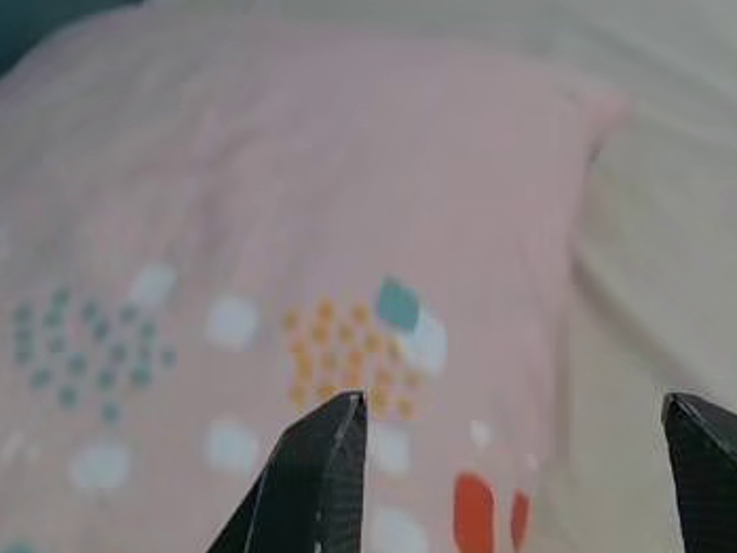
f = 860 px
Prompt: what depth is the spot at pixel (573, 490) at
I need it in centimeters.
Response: The z-distance from the camera to the spot at pixel (573, 490) is 41.6 centimeters.

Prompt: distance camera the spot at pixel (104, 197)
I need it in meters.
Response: The estimated depth of the spot at pixel (104, 197) from the camera is 0.386 meters.

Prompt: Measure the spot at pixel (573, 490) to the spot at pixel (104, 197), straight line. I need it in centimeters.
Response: The distance of the spot at pixel (573, 490) from the spot at pixel (104, 197) is about 26.2 centimeters.

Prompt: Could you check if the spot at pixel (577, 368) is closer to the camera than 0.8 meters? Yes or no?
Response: Yes.

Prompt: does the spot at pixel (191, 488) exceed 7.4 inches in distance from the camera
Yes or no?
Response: Yes.

